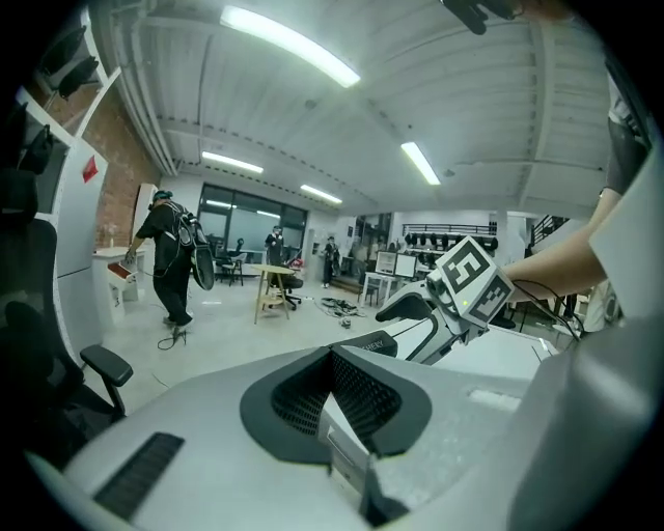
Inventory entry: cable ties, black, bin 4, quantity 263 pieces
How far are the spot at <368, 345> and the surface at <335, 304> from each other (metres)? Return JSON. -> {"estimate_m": 2.74}
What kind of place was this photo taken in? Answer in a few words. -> An indoor workshop or office
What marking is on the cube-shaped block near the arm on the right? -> It has black-and-white square marker patterns on its faces.
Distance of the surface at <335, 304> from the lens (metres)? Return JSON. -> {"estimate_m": 2.91}
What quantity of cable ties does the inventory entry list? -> The entry lists 263 pieces.
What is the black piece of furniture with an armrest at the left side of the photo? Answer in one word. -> Chair
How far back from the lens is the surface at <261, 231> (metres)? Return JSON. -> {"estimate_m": 4.39}
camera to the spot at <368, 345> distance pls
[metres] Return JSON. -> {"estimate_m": 0.23}
